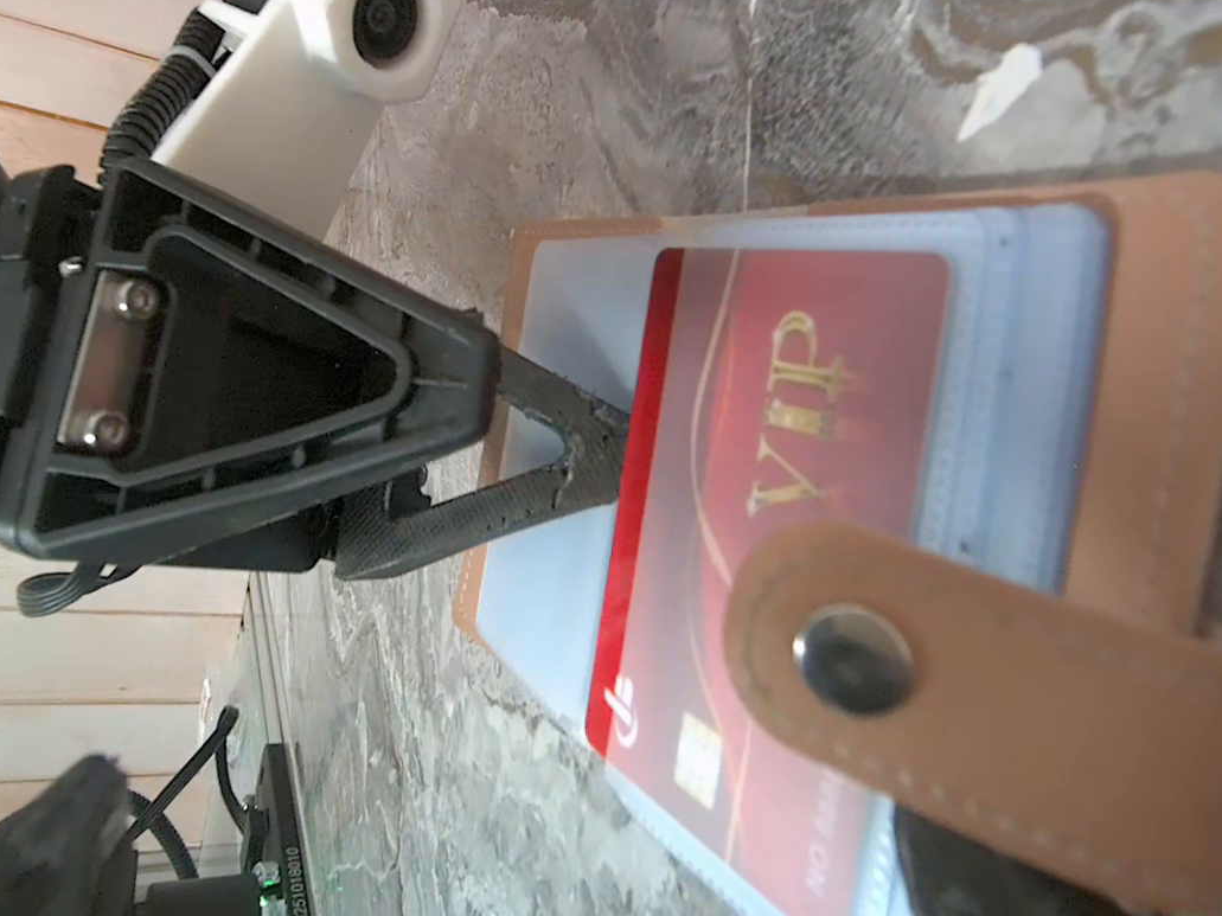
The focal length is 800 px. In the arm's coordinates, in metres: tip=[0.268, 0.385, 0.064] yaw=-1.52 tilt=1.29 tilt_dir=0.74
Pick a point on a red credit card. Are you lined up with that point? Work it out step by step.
Red credit card: pixel (788, 344)
Going straight down, the gripper lands at: (778, 785)
Gap right in the picture ≈ 0.014 m
Gap up in the picture ≈ 0.056 m
Picture right, in the arm's axes = (cos(yaw), sin(yaw)) = (cos(-1.52), sin(-1.52)) = (0.051, -0.999)
Picture up, in the arm's axes = (-sin(yaw), cos(yaw)) = (0.999, 0.051)
Move = gap right × picture right + gap up × picture up = 0.014 × (0.051, -0.999) + 0.056 × (0.999, 0.051) = (0.057, -0.011) m
Target = tip + move = (0.268, 0.385) + (0.057, -0.011) = (0.325, 0.374) m
Length of the move = √(0.057² + (-0.011)²) = 0.058 m
Lined up (within 0.02 m)? 0.058 ≥ 0.02, so no
